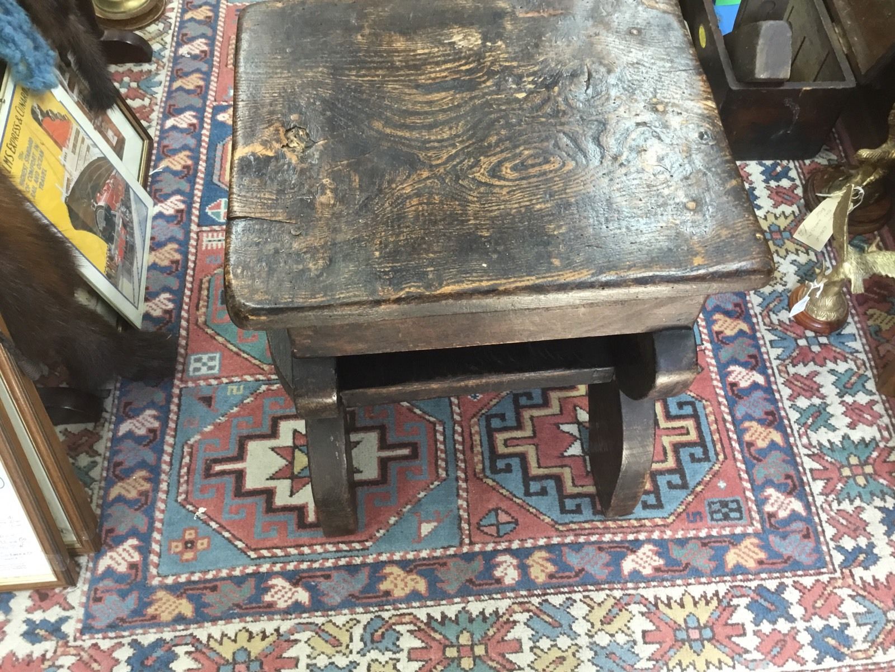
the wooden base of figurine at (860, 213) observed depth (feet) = 4.7
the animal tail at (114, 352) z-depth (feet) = 4.2
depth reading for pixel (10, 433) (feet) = 3.7
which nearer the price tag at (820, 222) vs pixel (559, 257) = pixel (559, 257)
